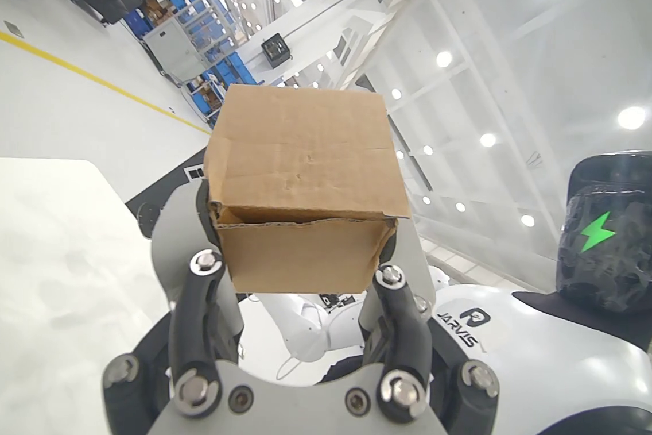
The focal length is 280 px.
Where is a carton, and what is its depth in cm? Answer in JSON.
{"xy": [306, 179], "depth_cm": 10.6}
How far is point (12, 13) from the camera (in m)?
1.886
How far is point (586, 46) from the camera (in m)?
4.138
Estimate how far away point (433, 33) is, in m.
6.404
